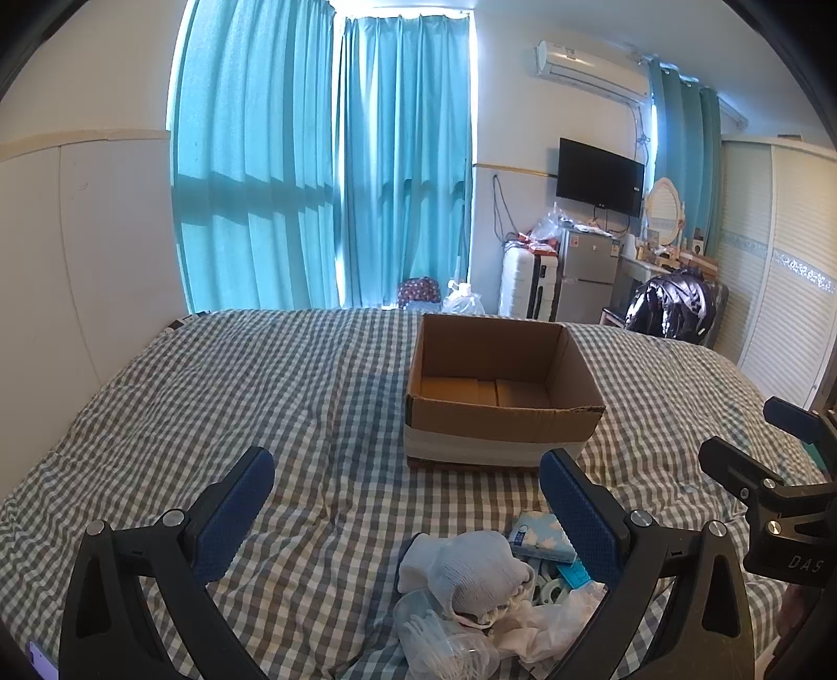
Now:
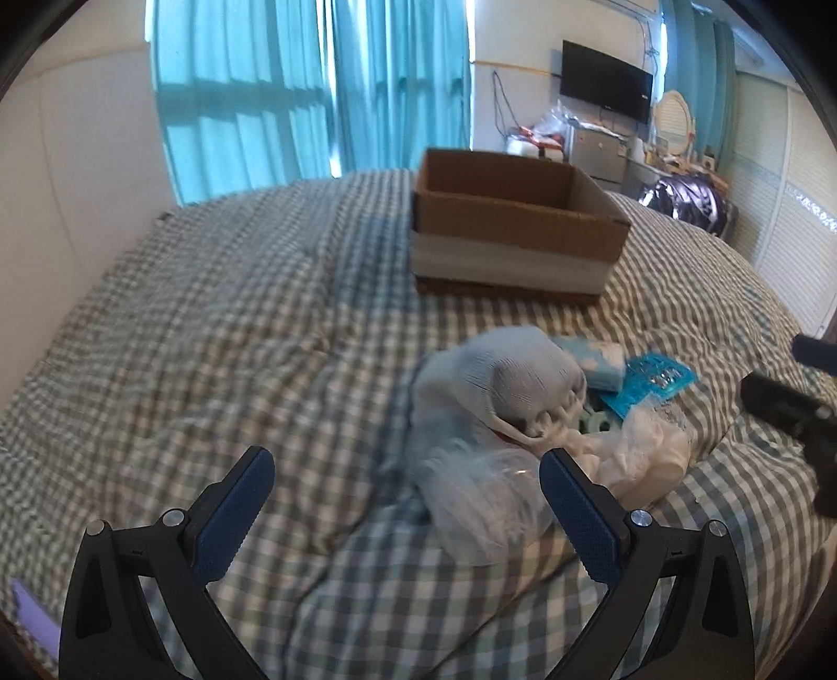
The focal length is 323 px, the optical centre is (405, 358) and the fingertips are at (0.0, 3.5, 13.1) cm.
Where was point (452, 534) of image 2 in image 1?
[422, 675]
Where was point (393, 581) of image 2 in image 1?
out of view
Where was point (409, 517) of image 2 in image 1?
[392, 660]
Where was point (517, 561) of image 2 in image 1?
out of view
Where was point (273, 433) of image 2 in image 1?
[288, 592]
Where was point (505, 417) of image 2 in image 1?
[463, 613]
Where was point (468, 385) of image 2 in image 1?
[438, 591]
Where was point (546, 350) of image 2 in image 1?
[500, 564]
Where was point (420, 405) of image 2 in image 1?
[405, 581]
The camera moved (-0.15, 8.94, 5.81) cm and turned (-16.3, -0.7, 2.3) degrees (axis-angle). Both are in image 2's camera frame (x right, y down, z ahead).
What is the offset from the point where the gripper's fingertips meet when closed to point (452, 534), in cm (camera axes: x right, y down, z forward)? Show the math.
Match in image 1: (422, 675)
Lens distortion: too large to triangulate
Depth: about 15.2 cm
Right of the camera: about 2.5 cm
Down from the camera: about 9.4 cm
From the fingertips = (right, down, depth) - fingertips = (2.5, 9.4, 15.2) - (0.0, 3.5, 13.1) = (2.5, 5.9, 2.1) cm
Between the fingers? no
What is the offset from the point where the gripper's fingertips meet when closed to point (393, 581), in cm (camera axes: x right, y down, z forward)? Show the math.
Match in image 1: out of view, so can't triangulate
Depth: about 13.7 cm
Right of the camera: about -0.7 cm
Down from the camera: about 11.5 cm
From the fingertips = (right, down, depth) - fingertips = (-0.7, 11.5, 13.7) - (0.0, 3.5, 13.1) = (-0.7, 8.0, 0.6) cm
Between the fingers? no
